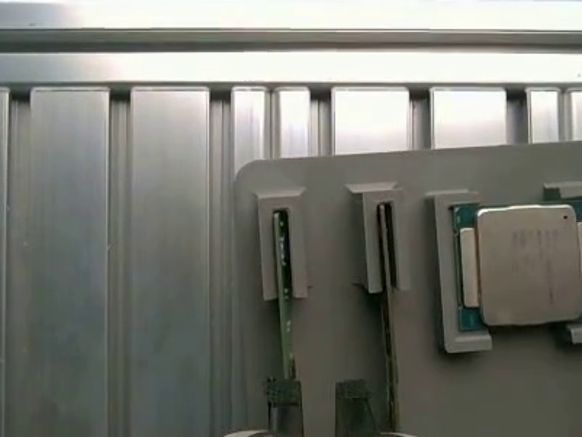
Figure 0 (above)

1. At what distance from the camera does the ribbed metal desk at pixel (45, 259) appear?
22.4 centimeters.
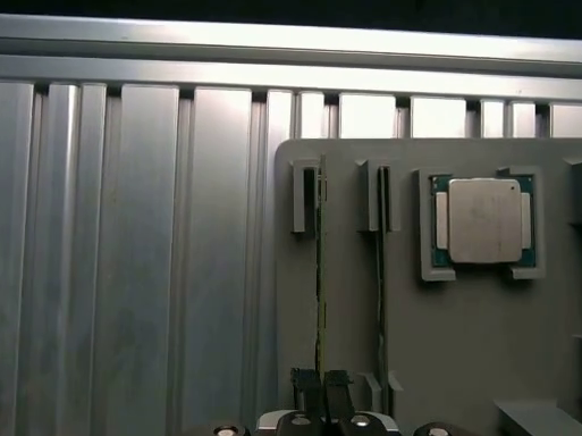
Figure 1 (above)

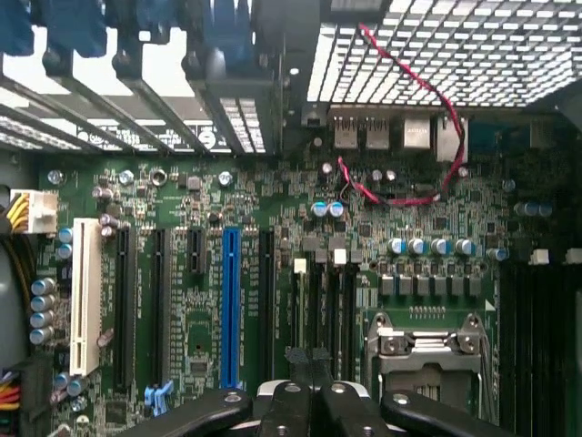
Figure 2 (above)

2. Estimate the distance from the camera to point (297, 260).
19.7 centimeters.
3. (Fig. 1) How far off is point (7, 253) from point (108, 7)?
105.0 centimeters.
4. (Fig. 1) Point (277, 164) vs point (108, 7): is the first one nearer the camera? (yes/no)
Yes.
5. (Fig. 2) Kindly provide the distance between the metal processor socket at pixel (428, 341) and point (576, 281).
9.8 centimeters.
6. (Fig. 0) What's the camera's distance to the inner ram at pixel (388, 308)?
19.6 centimeters.
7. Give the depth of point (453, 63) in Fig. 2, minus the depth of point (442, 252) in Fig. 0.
-7.4 centimeters.
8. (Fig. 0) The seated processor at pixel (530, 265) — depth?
20.7 centimeters.
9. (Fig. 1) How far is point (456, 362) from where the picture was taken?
23.0 centimeters.
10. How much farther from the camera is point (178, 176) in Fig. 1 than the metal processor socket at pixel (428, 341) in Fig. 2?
3.2 centimeters.
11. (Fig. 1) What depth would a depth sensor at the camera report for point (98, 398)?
23.6 centimeters.
